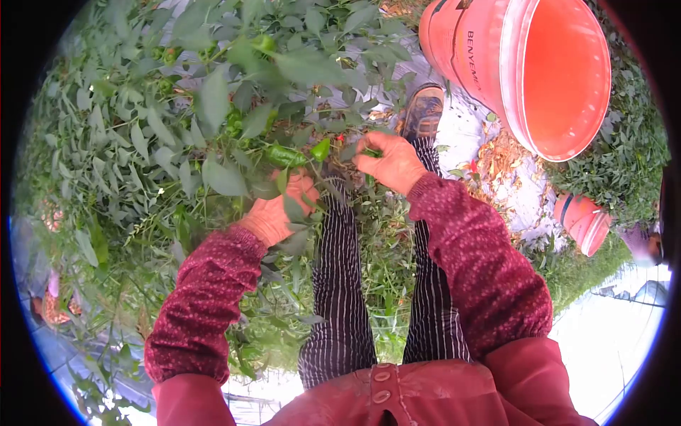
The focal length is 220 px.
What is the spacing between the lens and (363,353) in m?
0.380

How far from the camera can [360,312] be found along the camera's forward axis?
1.416ft

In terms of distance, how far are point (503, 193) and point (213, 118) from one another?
927mm

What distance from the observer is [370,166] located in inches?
11.57

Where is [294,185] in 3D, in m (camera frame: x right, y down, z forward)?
(-0.070, -0.042, 0.304)

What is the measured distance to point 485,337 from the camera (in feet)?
0.557

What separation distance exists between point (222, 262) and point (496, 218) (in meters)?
0.333

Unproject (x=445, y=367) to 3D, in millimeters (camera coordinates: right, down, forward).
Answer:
(100, 151, 159)

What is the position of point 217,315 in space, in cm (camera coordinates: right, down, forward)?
(-15.6, 12.5, 21.8)

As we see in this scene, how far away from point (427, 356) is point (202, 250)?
0.382 meters

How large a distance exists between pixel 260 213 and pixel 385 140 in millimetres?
202

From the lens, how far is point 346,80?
1.145ft

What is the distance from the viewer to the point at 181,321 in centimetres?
17.6

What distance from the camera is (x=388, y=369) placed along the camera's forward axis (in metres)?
0.176

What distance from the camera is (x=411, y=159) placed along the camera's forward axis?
276 millimetres

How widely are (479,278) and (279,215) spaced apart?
26.6 cm

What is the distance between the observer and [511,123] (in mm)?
209

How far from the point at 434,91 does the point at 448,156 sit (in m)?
0.252
